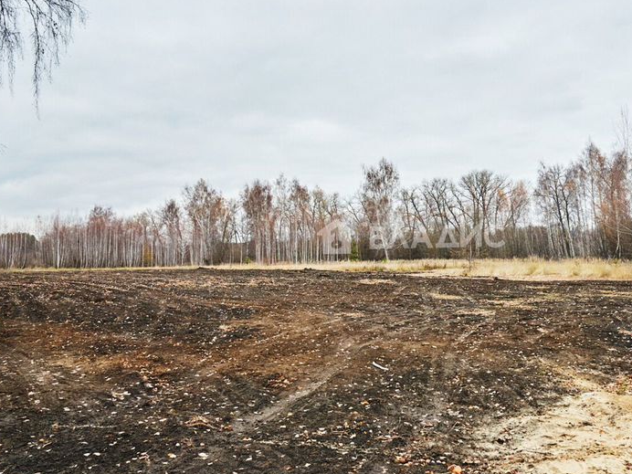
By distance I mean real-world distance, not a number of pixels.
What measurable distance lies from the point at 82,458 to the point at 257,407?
6.99 feet

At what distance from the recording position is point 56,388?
7.51 m

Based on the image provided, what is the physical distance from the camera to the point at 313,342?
34.9ft

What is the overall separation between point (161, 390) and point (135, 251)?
6856 centimetres

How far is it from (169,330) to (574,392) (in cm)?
877

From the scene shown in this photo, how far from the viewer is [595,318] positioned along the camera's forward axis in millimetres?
11825

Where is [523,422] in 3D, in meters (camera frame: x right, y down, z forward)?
(2.50, 2.22, 5.55)

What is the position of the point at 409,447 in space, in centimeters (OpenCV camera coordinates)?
(102, 219, 511)

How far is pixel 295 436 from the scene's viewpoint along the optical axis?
566 cm

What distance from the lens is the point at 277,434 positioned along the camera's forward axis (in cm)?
574

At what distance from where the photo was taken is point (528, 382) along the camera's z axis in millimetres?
7123

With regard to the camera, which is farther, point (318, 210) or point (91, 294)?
point (318, 210)

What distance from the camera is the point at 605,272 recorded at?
24358 mm

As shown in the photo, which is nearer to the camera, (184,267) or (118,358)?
(118,358)

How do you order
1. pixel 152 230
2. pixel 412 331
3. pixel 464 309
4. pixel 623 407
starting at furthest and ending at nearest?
pixel 152 230 > pixel 464 309 > pixel 412 331 > pixel 623 407

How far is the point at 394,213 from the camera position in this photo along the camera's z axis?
190 feet

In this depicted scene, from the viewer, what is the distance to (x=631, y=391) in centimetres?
629

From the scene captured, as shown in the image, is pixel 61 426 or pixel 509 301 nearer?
pixel 61 426

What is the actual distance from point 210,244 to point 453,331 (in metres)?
57.3

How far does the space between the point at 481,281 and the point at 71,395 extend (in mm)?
21532

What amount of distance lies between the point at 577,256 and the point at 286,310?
46.0m

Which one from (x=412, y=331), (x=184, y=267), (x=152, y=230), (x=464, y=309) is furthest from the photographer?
(x=152, y=230)

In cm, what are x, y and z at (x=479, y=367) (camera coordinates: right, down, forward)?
(283, 224, 807)
